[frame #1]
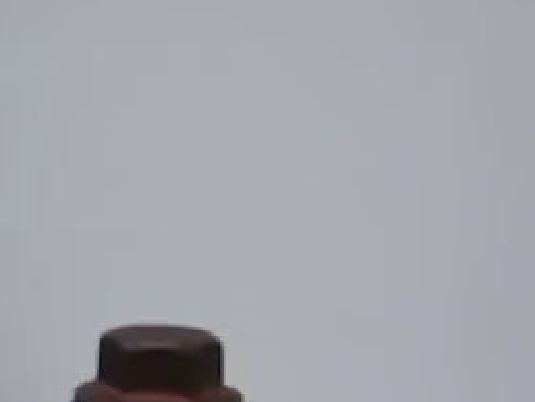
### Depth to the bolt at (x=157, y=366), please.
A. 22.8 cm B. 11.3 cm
B.

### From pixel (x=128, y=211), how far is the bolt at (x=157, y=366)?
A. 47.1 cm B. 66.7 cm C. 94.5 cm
B.

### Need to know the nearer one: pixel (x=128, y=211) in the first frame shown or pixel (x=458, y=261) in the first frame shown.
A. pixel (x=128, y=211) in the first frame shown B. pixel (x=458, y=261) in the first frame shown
B.

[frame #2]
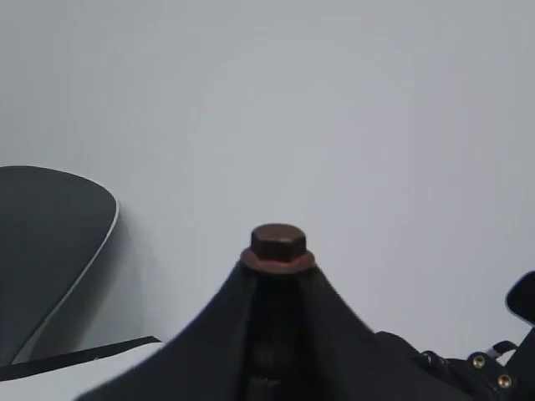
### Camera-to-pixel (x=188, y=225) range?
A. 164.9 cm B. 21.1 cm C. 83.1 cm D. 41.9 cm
C.

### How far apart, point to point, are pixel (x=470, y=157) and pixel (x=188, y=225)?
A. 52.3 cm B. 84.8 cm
A.

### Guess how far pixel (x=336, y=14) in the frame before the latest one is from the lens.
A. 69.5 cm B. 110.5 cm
A.

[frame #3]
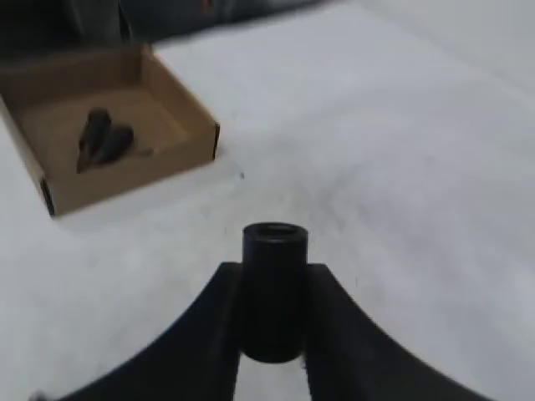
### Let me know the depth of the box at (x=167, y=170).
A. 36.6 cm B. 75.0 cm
A.

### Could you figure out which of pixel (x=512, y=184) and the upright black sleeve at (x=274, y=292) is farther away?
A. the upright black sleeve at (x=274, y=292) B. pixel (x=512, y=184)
B.

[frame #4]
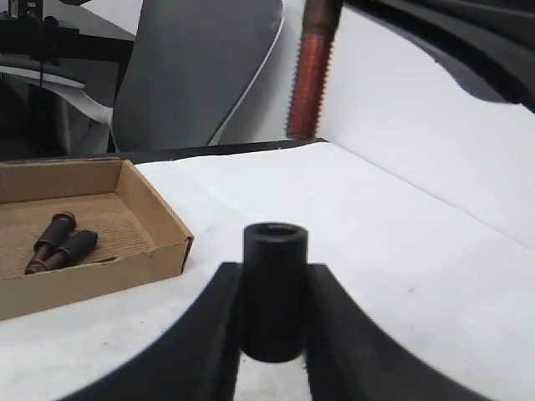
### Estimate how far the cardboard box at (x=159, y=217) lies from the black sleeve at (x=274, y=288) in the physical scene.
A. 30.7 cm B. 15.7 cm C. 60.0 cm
A.

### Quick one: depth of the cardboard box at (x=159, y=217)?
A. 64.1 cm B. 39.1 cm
B.

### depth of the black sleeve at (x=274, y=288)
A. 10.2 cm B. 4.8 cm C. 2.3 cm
A.

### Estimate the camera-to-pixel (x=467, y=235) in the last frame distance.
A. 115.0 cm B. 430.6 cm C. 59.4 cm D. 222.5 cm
C.

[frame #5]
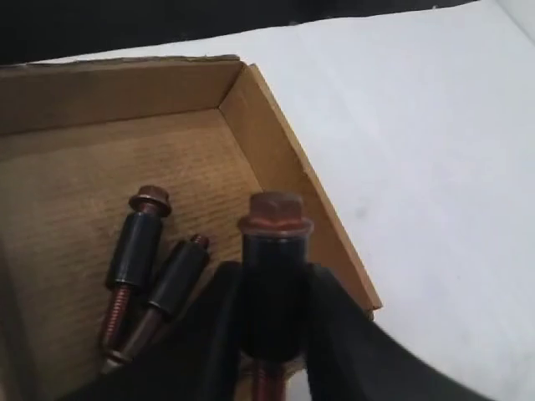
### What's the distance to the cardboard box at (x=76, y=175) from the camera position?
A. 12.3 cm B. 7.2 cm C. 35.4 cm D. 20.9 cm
D.

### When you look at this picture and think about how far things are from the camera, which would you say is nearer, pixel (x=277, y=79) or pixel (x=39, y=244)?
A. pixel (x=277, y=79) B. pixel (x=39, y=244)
B.

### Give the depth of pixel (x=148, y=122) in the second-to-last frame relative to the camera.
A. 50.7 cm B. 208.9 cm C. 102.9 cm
C.

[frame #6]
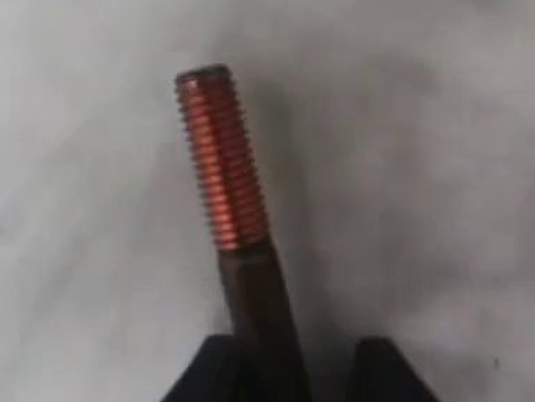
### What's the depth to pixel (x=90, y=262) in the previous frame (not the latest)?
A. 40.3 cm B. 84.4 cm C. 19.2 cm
C.

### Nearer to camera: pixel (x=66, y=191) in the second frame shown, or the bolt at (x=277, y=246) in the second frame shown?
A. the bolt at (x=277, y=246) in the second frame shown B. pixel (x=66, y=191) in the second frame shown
A.

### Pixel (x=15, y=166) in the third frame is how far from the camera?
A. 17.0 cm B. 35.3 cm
B.

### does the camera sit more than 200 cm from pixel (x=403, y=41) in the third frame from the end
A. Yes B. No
B.

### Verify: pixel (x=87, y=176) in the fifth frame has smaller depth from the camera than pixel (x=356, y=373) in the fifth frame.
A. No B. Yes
A.

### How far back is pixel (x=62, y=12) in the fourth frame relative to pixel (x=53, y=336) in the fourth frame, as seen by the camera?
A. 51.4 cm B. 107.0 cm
B.

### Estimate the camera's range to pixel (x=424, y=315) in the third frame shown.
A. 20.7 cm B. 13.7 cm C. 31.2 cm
C.

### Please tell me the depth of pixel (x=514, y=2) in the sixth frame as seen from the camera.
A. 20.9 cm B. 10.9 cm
B.

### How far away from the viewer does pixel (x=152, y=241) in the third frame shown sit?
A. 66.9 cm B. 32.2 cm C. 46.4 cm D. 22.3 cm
B.

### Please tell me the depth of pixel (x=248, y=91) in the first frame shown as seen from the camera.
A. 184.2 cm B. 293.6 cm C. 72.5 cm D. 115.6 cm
C.

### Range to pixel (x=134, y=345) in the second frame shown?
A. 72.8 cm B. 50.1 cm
A.

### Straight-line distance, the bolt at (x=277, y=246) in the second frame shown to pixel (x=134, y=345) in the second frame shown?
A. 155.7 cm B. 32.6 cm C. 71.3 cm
C.

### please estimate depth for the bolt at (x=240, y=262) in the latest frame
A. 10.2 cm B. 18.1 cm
A.

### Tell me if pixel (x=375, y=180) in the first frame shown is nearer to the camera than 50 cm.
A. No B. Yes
A.

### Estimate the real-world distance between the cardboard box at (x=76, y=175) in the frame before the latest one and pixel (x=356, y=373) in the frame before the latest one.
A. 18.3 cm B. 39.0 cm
A.

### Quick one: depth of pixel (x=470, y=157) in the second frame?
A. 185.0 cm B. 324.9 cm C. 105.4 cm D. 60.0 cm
D.

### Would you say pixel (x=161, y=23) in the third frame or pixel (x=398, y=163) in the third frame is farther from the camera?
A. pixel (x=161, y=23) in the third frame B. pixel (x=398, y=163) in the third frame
A.

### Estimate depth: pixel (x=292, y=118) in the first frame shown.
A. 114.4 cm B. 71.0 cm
B.

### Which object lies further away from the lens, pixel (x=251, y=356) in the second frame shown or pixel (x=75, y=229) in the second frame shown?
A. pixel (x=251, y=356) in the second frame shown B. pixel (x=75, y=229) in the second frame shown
B.

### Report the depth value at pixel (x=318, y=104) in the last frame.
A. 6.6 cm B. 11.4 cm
B.

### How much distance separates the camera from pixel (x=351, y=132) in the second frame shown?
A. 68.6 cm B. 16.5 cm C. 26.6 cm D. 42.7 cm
A.

